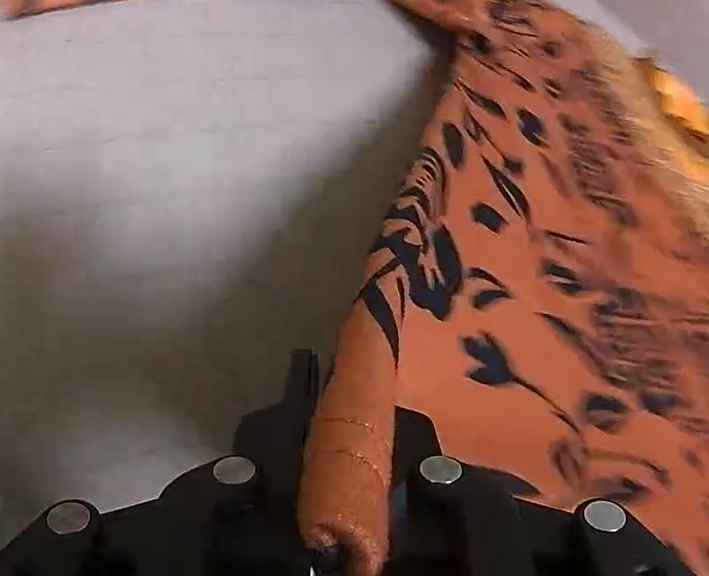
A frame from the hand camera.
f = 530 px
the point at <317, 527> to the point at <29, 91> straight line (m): 0.265
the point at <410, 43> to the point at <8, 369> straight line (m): 0.321
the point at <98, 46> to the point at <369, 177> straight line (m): 0.172
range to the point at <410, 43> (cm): 34.9
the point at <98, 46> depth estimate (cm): 25.3
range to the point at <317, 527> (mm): 70
